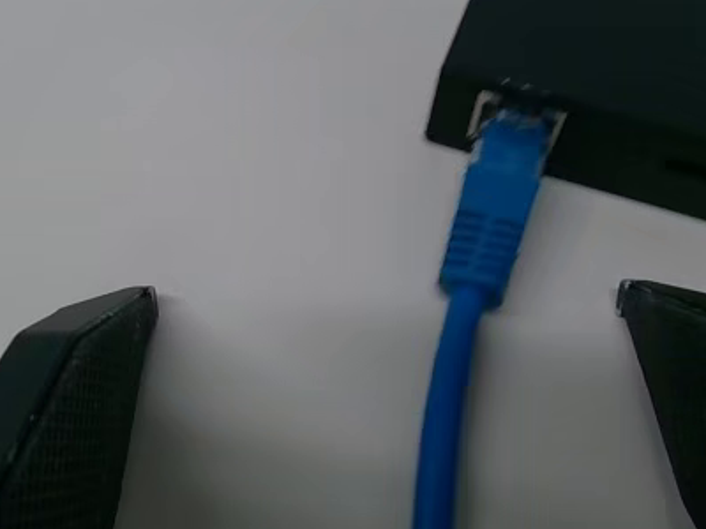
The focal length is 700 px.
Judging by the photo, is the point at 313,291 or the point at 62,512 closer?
the point at 62,512

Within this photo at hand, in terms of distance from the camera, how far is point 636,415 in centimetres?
10.8

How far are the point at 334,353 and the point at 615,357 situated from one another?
0.146ft

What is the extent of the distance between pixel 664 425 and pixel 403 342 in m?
0.039

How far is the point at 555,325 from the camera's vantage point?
0.375ft

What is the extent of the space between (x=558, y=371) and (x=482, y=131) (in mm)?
42

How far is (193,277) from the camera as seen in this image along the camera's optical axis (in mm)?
116

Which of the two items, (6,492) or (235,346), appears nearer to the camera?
(6,492)

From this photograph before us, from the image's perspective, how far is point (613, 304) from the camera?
117 millimetres

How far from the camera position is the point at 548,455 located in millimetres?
104

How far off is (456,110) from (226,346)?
0.187ft

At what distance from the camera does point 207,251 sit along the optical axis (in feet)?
0.388

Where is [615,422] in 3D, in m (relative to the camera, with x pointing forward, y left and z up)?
(0.107, -0.039, -0.024)

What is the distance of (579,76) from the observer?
0.379 ft

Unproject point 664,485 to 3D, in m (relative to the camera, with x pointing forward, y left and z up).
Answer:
(0.103, -0.045, -0.032)

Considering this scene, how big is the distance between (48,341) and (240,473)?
39mm

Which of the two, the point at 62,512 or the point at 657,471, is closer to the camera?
the point at 62,512

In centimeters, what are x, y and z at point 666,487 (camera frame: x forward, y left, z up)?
(10.3, -4.5, -3.2)

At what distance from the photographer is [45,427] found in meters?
0.064

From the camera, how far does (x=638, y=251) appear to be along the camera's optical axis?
123 millimetres

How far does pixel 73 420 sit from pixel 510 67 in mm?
86
